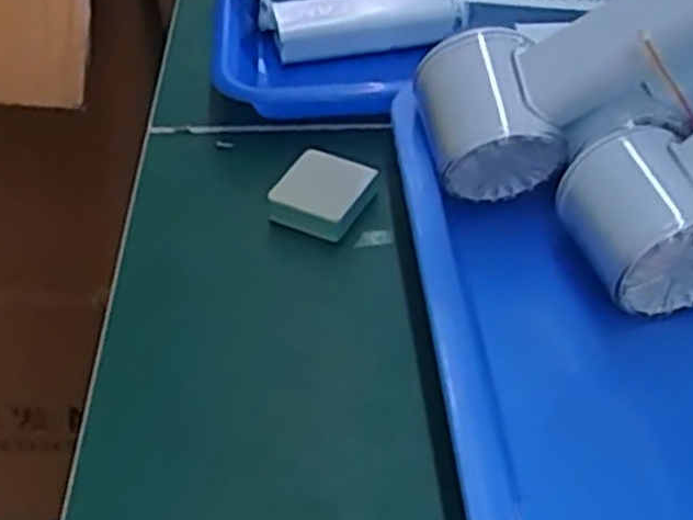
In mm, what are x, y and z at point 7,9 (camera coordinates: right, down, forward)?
(-194, -144, 501)

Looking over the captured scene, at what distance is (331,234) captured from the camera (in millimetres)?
388

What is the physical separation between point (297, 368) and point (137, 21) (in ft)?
1.141

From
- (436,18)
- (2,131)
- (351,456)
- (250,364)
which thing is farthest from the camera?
(2,131)

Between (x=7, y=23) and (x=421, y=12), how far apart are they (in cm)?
23.8

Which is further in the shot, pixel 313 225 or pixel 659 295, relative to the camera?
pixel 313 225

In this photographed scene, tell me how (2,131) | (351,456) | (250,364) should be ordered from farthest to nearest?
(2,131), (250,364), (351,456)

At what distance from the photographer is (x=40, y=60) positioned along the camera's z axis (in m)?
0.503

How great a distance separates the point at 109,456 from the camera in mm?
320

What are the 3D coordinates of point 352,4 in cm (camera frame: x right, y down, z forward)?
(0.3, -14.2, 48.0)

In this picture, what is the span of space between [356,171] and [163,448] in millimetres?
155

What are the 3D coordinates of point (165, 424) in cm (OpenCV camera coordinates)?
(-7.0, 6.4, 33.7)

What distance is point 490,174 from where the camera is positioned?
38.4cm

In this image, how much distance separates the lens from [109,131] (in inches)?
26.53

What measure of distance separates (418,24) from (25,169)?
38.4cm

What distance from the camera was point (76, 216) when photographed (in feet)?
2.365

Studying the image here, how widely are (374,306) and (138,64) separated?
0.345 meters

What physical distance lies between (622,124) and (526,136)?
0.039 m

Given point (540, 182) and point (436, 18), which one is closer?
point (540, 182)

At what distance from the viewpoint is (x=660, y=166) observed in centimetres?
33.6

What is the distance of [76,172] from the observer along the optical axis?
2.299 ft

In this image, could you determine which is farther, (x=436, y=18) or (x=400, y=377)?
(x=436, y=18)

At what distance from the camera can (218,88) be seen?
43.0 cm
